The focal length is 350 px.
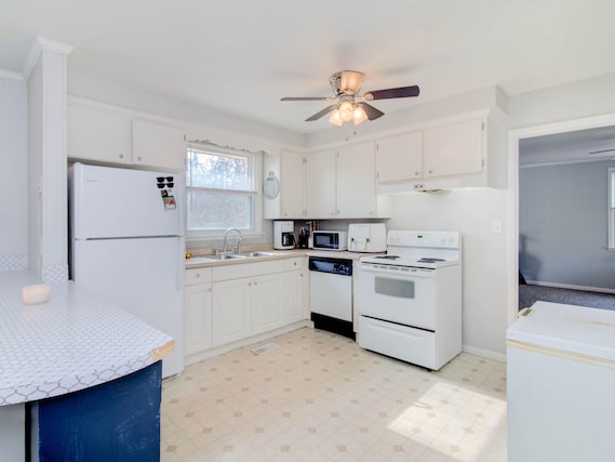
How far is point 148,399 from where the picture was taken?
98 centimetres

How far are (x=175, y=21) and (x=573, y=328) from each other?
2410 millimetres

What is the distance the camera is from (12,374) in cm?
83

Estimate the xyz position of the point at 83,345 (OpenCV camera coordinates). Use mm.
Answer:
(-654, 335, 1018)

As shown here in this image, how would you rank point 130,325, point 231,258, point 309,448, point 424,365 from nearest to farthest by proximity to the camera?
point 130,325 < point 309,448 < point 424,365 < point 231,258

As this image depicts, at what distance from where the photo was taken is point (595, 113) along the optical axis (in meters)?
2.70

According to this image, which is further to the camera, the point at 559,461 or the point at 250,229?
the point at 250,229

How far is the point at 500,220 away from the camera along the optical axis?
122 inches

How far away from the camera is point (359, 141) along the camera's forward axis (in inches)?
151

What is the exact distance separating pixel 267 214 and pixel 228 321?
1439mm

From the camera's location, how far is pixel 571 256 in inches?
243

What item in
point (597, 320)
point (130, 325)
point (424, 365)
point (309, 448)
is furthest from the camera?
point (424, 365)

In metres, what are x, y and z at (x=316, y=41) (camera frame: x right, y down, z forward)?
(0.05, -1.16, 2.15)

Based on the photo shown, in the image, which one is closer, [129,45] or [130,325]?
[130,325]

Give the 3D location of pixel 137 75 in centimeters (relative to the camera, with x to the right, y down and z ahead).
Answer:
(-129, -118, 265)

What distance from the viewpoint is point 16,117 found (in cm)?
257

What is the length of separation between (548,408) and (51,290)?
2.36 metres

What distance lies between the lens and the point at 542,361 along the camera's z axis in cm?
131

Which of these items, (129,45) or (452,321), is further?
(452,321)

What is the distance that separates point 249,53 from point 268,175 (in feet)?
6.27

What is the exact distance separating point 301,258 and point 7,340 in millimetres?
2943

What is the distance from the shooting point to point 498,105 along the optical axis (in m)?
2.91

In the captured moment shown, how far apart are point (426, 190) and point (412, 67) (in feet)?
3.98
